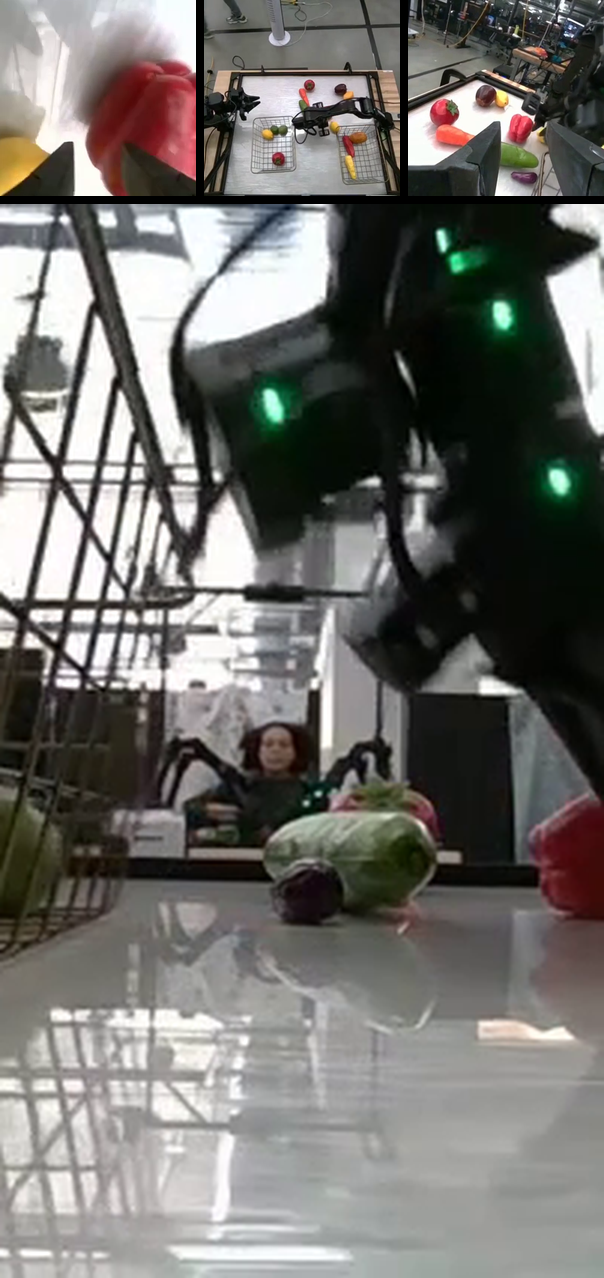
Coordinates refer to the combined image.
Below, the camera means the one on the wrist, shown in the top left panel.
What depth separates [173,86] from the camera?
129 mm

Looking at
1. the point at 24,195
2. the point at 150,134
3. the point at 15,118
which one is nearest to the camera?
the point at 24,195

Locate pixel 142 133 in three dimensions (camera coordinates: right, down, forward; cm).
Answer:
(2.3, 1.9, 12.9)

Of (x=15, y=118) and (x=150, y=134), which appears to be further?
(x=15, y=118)

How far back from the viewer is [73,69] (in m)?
0.145

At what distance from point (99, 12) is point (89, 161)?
0.462 feet

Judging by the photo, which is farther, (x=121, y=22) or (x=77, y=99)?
(x=77, y=99)

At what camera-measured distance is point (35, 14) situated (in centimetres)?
11.4

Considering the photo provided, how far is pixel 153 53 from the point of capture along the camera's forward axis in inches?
6.23

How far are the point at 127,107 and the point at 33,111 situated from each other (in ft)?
0.201

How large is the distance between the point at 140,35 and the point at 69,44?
4.2 cm

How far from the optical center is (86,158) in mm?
217

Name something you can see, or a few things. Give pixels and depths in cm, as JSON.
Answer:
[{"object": "red pepper", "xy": [161, 125], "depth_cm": 12.6}]

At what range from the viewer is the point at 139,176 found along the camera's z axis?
81 millimetres

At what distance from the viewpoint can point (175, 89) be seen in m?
0.128

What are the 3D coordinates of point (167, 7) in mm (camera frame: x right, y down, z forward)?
(37, -49, 139)

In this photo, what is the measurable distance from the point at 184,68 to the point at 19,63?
9.8 cm

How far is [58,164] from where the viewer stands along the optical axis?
0.259 ft
